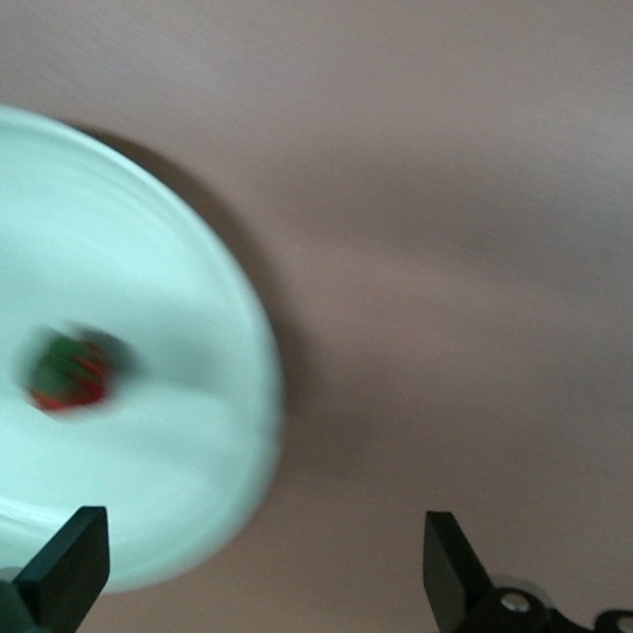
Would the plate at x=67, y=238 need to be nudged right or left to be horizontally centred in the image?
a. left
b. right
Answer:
b
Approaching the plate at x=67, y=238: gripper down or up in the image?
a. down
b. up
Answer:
b
